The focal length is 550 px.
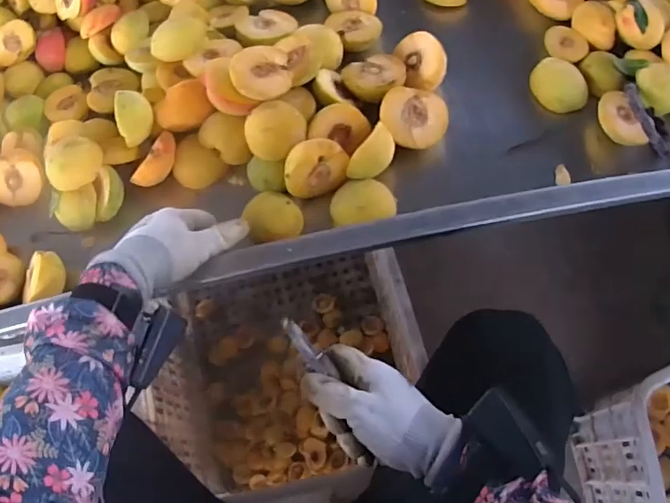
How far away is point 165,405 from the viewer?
0.689 meters

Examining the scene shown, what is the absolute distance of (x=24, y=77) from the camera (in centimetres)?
63.1

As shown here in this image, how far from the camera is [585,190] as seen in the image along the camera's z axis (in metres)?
0.468

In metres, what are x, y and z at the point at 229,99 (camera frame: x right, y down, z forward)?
(-0.098, -0.151, 0.515)

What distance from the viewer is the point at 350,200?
518 millimetres

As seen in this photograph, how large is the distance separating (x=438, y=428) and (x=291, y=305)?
549mm

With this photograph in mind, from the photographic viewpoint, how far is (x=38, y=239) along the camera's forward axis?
1.883 ft

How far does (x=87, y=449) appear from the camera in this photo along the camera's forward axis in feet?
1.050

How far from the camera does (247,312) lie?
91.3 cm

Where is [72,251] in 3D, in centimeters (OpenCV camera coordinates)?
(-29.9, -0.6, 57.5)

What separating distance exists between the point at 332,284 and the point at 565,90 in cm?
51.0

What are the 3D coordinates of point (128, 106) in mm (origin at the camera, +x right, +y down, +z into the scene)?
(-203, -154, 517)

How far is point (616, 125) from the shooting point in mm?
516

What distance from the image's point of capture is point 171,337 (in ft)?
1.424
